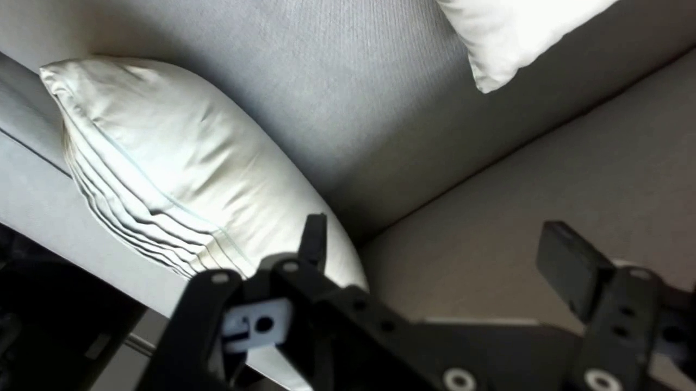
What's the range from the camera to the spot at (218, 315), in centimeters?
9.4 cm or so.
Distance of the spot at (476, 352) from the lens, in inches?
3.3 in.
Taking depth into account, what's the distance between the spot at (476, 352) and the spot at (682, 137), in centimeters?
28.4 cm or so.
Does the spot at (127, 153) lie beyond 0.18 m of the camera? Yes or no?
yes
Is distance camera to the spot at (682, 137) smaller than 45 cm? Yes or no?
yes
